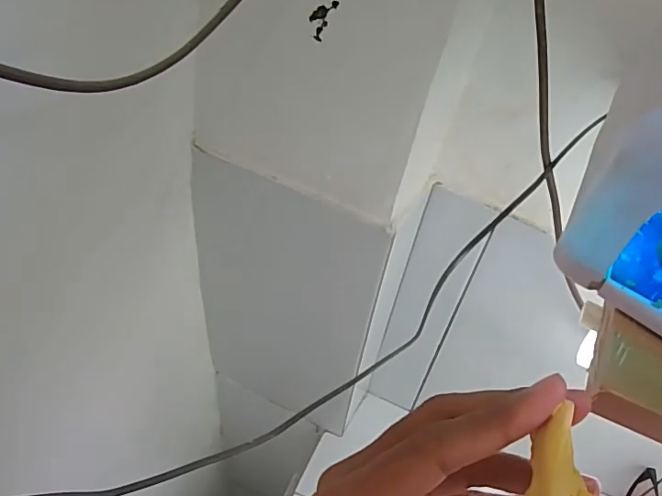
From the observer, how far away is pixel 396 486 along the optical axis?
6.33 inches

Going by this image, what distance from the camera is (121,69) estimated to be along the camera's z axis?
0.438 metres

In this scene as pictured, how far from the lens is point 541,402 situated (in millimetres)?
154

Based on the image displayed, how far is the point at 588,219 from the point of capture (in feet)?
0.695
